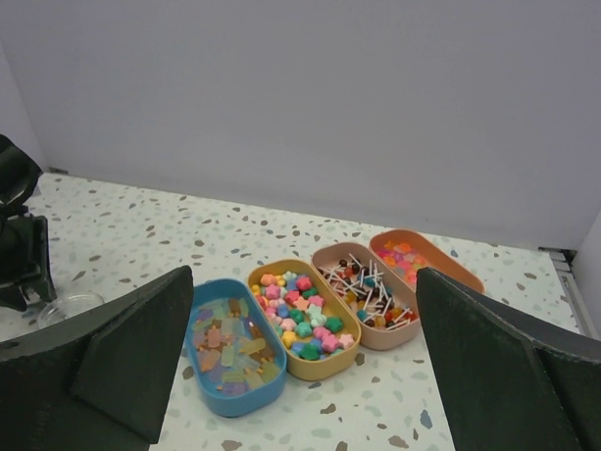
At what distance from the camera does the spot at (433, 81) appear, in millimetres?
615 millimeters
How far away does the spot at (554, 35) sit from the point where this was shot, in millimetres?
539 millimeters
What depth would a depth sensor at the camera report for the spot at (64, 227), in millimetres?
733 millimeters
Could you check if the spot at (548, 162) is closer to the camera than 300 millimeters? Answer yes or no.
no
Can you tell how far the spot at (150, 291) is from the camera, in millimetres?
115 millimeters
